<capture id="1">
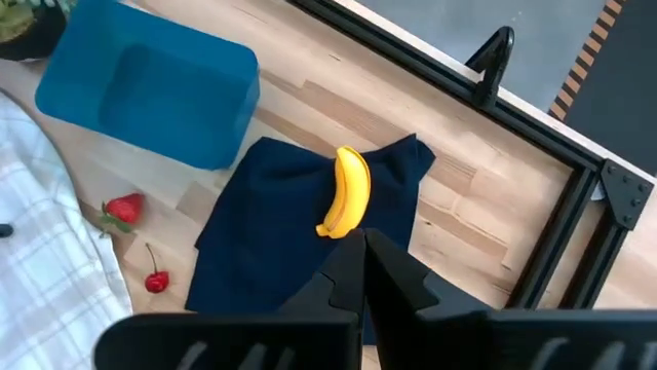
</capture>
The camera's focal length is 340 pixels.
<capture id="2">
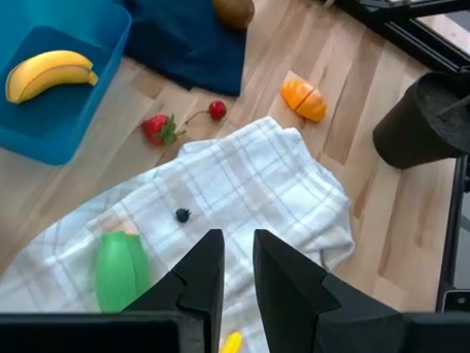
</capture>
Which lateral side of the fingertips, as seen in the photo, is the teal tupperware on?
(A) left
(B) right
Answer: A
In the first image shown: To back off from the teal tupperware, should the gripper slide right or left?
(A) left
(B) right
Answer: B
